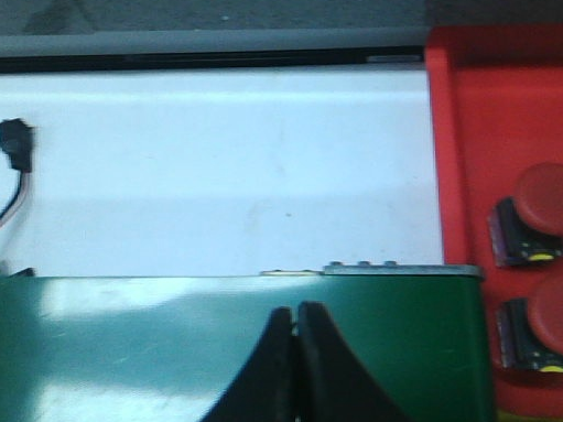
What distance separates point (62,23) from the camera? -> 35.3 cm
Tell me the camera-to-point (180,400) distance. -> 26.0 cm
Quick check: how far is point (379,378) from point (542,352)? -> 8.0 cm
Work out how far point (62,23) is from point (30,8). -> 2.0 cm
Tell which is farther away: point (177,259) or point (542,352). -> Point (177,259)
